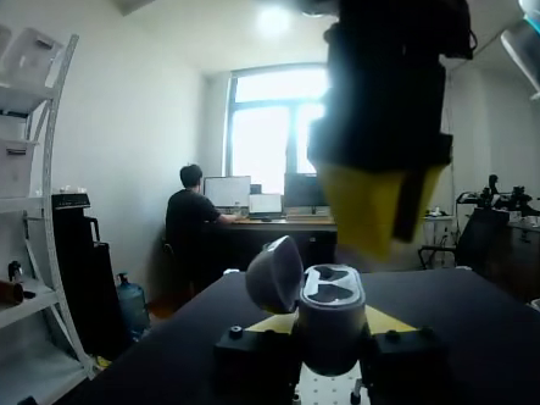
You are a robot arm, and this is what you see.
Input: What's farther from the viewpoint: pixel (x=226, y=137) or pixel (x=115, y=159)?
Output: pixel (x=226, y=137)
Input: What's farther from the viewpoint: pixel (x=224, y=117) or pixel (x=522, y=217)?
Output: pixel (x=224, y=117)
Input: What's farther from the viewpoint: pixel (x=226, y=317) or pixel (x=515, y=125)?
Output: pixel (x=515, y=125)
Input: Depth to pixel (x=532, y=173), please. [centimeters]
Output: 186 cm
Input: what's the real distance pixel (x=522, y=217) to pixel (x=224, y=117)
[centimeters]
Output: 324 cm
